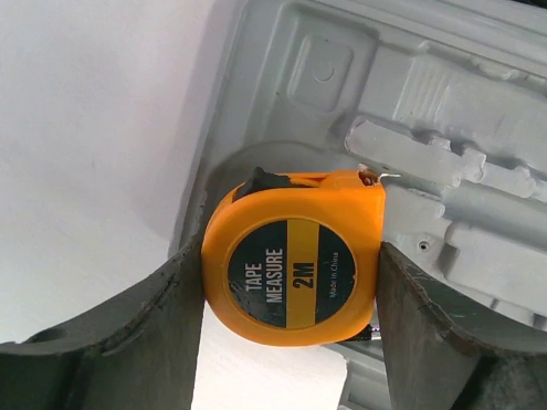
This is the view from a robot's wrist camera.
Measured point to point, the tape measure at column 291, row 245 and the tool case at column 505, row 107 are 9 centimeters apart.
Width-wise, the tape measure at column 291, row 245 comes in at 5 centimeters.
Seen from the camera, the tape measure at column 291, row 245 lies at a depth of 13 centimeters.
